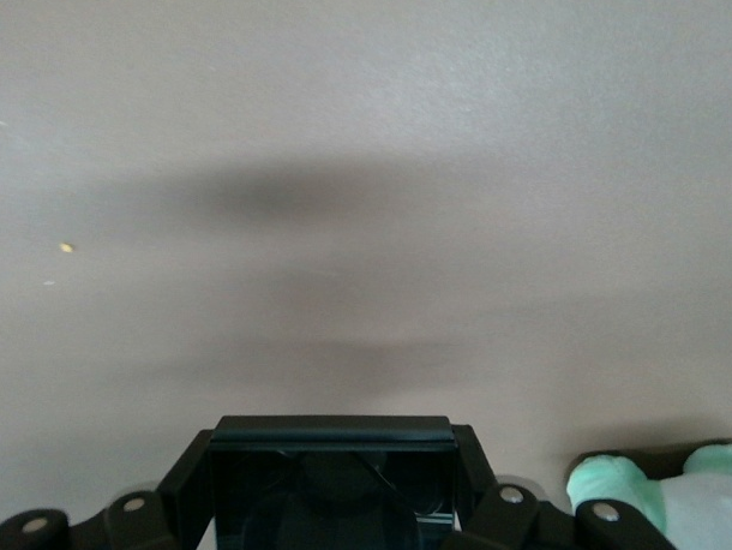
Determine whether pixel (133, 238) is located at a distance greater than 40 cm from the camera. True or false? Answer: False.
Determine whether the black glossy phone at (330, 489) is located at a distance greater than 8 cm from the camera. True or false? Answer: True.
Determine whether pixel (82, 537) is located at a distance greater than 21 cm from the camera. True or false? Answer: False.
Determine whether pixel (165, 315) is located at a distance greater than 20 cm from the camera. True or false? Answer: True.
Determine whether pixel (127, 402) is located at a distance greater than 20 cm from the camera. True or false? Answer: True.
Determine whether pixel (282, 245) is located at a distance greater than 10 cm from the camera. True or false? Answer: True.
